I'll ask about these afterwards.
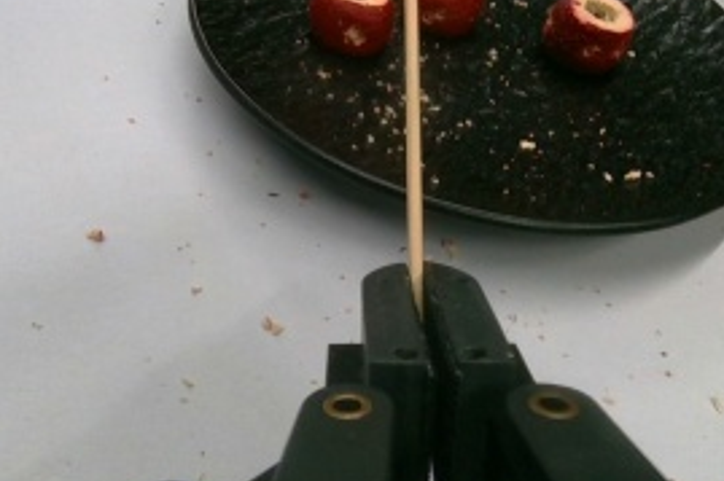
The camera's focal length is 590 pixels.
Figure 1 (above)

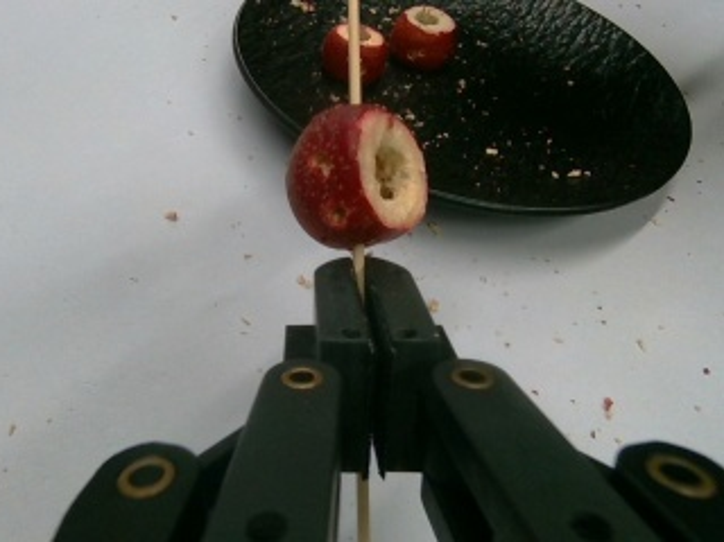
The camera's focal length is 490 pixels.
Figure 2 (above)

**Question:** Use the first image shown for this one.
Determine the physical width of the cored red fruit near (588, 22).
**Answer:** 3.1 centimeters wide.

